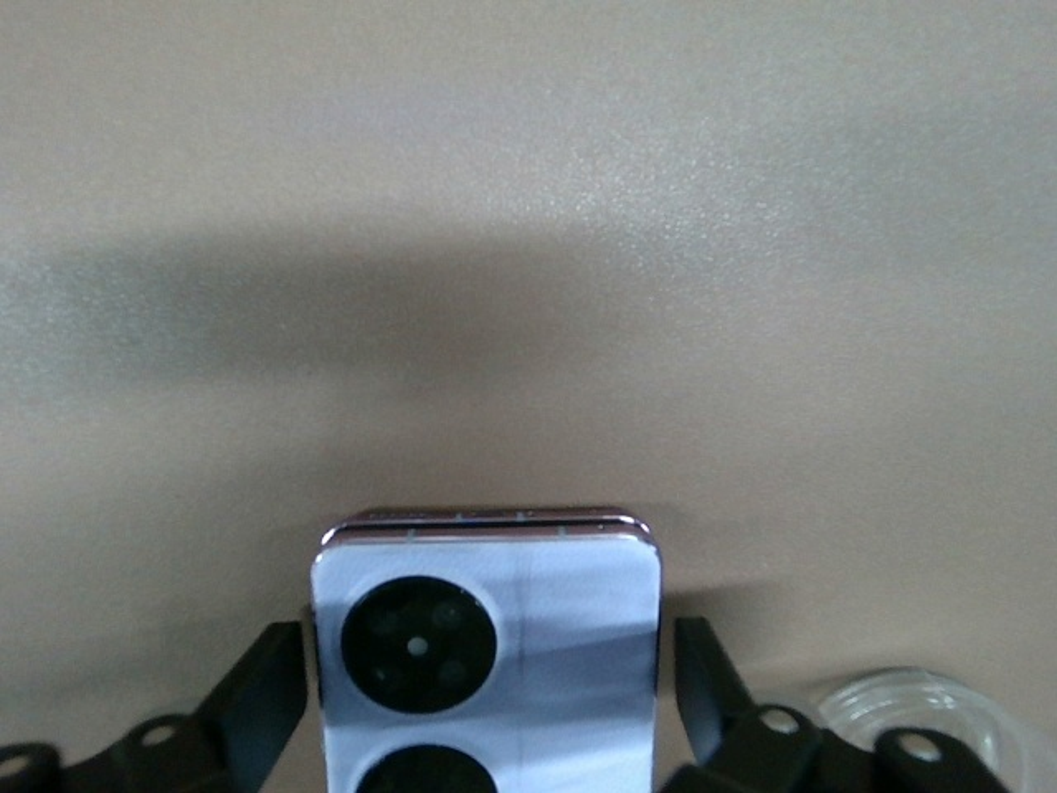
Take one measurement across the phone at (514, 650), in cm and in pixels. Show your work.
Physical size ~ 7.3 cm
Endpoints: (317, 650), (656, 650)
Size in the image = 656 - 317 = 339 px
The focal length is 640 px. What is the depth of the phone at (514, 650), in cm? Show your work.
Depth = focal length * physical size / size in the image = 640 * 7.3 / 339 = 13.8 cm
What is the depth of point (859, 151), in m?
0.131
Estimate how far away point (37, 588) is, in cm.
14.5
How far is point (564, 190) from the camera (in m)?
0.131
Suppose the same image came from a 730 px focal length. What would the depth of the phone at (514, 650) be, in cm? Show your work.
Depth = focal length * physical size / size in the image = 730 * 7.3 / 339 = 15.7 cm
